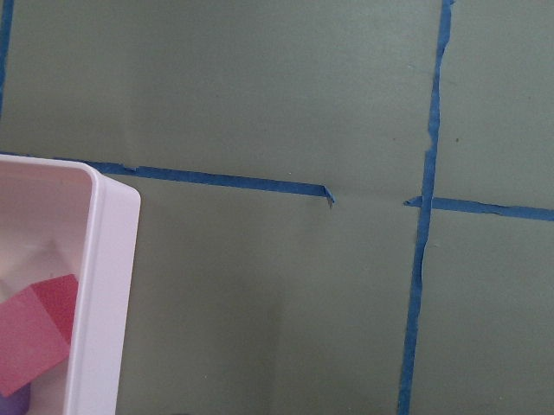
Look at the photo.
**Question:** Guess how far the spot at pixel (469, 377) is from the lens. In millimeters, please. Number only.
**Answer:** 350

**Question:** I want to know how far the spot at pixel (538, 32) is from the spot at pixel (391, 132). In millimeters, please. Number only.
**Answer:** 160

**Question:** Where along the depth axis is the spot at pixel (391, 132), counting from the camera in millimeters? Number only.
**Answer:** 357

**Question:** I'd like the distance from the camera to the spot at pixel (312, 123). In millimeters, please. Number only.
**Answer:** 359

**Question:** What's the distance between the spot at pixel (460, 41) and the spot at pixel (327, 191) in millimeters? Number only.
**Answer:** 180

